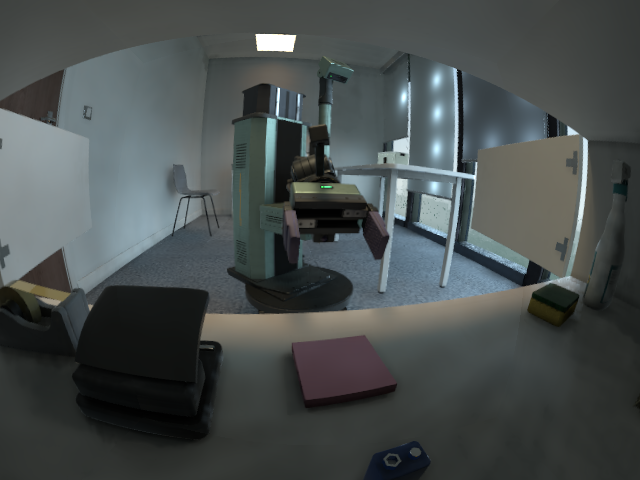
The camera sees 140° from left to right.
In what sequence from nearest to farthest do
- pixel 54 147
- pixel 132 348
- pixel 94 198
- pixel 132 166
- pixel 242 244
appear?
pixel 132 348
pixel 54 147
pixel 242 244
pixel 94 198
pixel 132 166

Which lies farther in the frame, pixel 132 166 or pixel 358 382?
pixel 132 166

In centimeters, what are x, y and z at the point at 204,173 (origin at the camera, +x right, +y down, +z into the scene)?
(-191.4, -110.2, 395.3)

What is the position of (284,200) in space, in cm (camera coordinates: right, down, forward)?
(-13.9, -15.5, 101.0)

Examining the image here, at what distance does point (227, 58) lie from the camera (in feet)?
11.496

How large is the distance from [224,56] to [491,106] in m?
4.028

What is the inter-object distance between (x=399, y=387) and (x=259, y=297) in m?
0.761

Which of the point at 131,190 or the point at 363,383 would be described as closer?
the point at 363,383

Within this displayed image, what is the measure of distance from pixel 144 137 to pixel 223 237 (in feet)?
4.355

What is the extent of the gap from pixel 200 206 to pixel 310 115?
2.380m

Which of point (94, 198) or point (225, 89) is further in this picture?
point (225, 89)

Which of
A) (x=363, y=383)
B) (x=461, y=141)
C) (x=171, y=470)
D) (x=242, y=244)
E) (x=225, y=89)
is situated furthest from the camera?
(x=225, y=89)

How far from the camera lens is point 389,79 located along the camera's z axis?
3.756 meters

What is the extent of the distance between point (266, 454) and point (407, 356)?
163mm

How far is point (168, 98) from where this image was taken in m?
2.268

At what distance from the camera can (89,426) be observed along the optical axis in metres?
0.103

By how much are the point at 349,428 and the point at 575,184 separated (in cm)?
70.8

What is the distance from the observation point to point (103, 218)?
139.1cm

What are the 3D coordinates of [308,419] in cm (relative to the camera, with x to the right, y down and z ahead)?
(-0.8, 13.1, 15.9)

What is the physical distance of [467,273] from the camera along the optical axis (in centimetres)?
185.8

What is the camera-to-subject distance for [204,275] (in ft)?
5.386

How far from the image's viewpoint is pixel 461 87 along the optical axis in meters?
2.126

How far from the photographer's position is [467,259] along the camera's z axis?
2224mm
